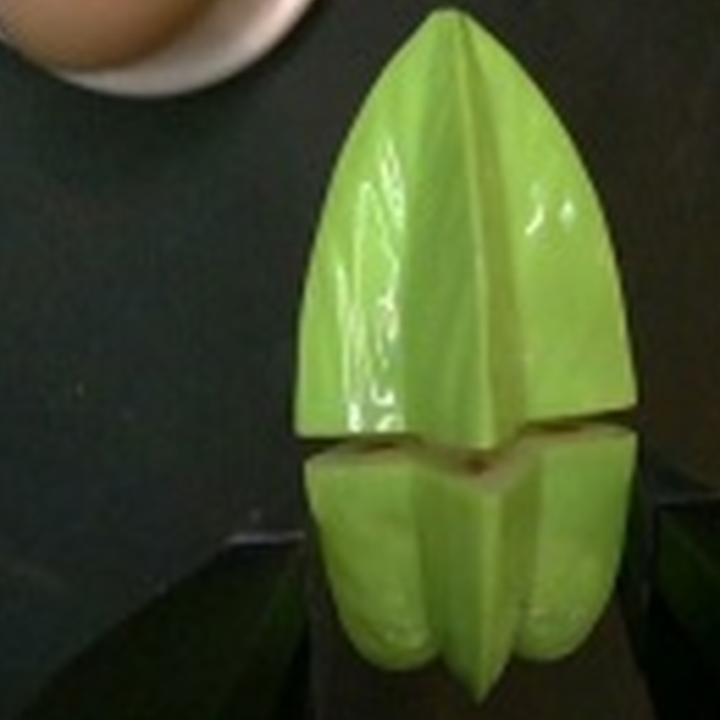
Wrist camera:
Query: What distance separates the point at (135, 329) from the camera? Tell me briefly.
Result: 206 mm.
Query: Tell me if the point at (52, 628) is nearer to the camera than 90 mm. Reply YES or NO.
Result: NO
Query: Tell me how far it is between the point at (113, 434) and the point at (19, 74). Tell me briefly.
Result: Just about 64 mm.
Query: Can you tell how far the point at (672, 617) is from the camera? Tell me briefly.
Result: About 108 mm.
